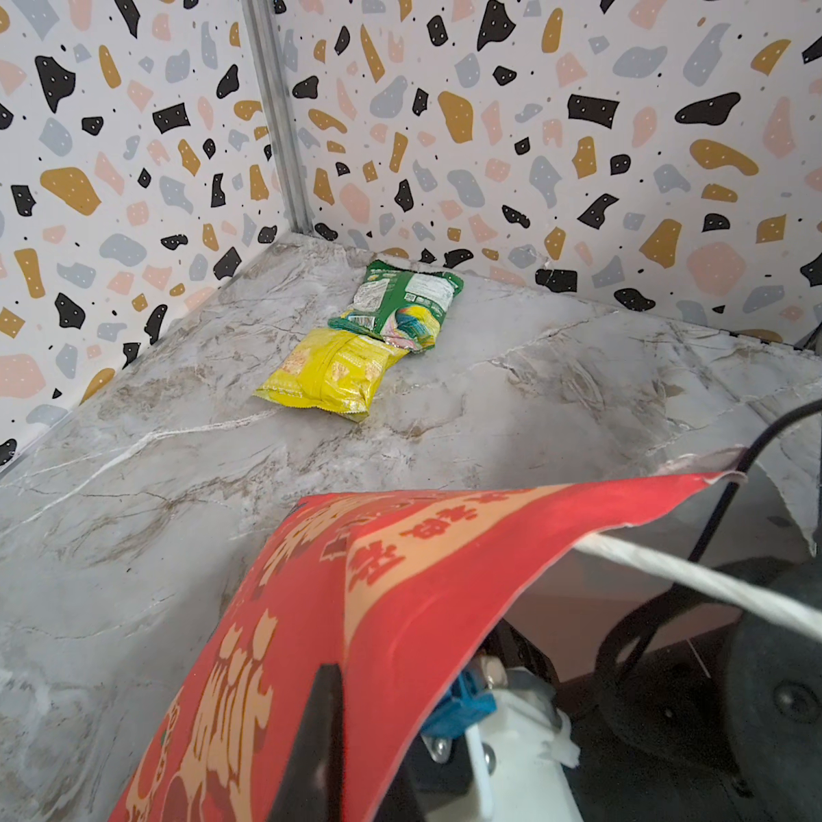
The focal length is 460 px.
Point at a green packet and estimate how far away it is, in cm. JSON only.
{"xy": [394, 312], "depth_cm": 53.4}
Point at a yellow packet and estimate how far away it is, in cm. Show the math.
Location: (331, 372)
Endpoints: (320, 407), (343, 330)
Size in pixels = sqrt((343 - 320)^2 + (407 - 330)^2) = 80 px
True size ≈ 8.9 cm
Depth = focal length * true size / size in pixels = 460 * 8.9 / 80 = 51.2 cm
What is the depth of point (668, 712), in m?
0.14
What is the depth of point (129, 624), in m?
0.38
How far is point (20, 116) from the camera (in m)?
0.45
